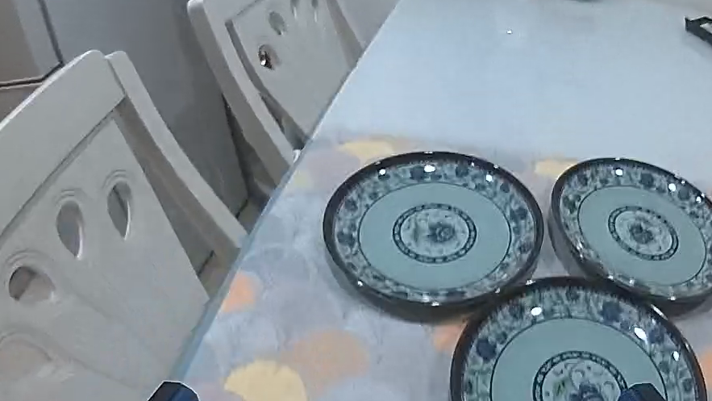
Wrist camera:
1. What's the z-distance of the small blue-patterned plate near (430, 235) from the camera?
400 millimeters
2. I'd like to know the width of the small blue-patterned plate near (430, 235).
172 millimeters
